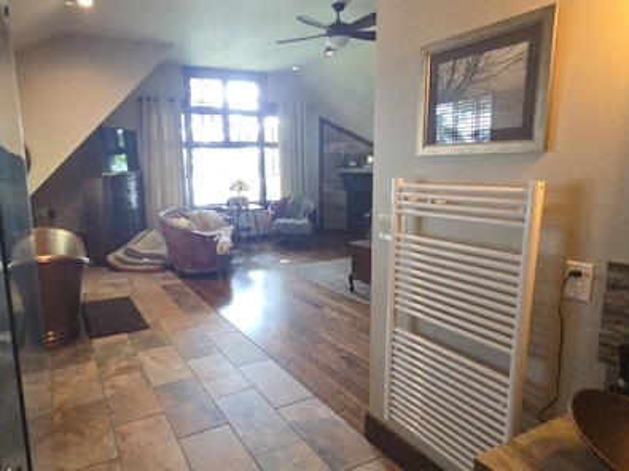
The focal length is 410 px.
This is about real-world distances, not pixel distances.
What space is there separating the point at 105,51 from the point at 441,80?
15.2ft

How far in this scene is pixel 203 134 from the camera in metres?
7.26

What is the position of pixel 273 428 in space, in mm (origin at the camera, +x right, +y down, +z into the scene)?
(-241, 1055, 2202)

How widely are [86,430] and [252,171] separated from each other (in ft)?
21.2

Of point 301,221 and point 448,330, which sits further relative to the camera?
point 301,221

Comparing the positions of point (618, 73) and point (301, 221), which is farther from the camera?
point (301, 221)

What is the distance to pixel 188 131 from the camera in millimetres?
7058

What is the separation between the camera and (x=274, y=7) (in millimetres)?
4243

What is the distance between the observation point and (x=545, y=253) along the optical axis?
142cm

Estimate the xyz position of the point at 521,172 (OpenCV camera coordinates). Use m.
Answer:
(0.66, -0.21, 1.44)

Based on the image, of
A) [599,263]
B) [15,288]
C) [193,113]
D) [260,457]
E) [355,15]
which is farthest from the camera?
[193,113]

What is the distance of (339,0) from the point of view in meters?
4.14

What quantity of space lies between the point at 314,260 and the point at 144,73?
11.6 ft

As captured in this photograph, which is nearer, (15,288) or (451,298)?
(15,288)

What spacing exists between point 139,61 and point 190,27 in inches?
33.3

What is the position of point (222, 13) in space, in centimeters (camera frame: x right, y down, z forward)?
(-103, -242, 431)

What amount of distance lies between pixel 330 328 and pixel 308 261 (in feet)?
8.44

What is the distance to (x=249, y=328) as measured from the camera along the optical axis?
3577 mm

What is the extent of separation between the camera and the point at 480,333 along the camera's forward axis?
60.5 inches

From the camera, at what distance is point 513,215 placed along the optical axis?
139 centimetres

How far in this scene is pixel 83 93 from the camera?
4.52 meters

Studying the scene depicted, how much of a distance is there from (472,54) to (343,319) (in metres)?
2.77

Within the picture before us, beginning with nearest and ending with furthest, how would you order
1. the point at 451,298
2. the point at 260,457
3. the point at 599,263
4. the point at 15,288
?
the point at 15,288
the point at 599,263
the point at 451,298
the point at 260,457
